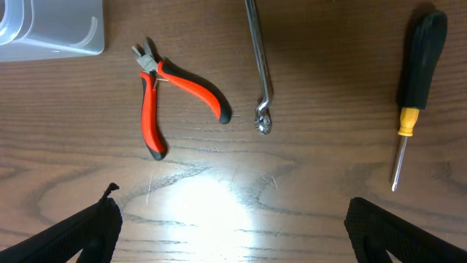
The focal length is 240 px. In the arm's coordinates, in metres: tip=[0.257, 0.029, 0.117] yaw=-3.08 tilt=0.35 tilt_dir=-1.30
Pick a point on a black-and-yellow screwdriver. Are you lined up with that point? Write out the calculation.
Black-and-yellow screwdriver: at (428, 39)
Going straight down, the gripper lands at: (242, 155)
Gap right in the picture: about 0.145 m
Gap up in the picture: about 0.098 m
Picture right, in the arm's axes = (cos(yaw), sin(yaw)) = (cos(-3.08), sin(-3.08)) = (-0.998, -0.062)
Picture up, in the arm's axes = (-sin(yaw), cos(yaw)) = (0.062, -0.998)
Move = gap right * picture right + gap up * picture up = 0.145 * (-0.998, -0.062) + 0.098 * (0.062, -0.998) = (-0.139, -0.107) m
Target = tip + move = (0.257, 0.029) + (-0.139, -0.107) = (0.118, -0.078) m
Distance to move = sqrt((-0.139)^2 + (-0.107)^2) = 0.175 m
Lined up (within 0.02 m)? 0.175 >= 0.02, so no
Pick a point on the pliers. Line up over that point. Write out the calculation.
Pliers: at (188, 81)
Going straight down, the gripper lands at: (242, 155)
Gap right in the picture: about -0.047 m
Gap up in the picture: about 0.067 m
Picture right, in the arm's axes = (cos(yaw), sin(yaw)) = (cos(-3.08), sin(-3.08)) = (-0.998, -0.062)
Picture up, in the arm's axes = (-sin(yaw), cos(yaw)) = (0.062, -0.998)
Move = gap right * picture right + gap up * picture up = -0.047 * (-0.998, -0.062) + 0.067 * (0.062, -0.998) = (0.051, -0.064) m
Target = tip + move = (0.257, 0.029) + (0.051, -0.064) = (0.308, -0.035) m
Distance to move = sqrt(0.051^2 + (-0.064)^2) = 0.082 m
Already lined up (within 0.02 m)? 0.082 >= 0.02, so no
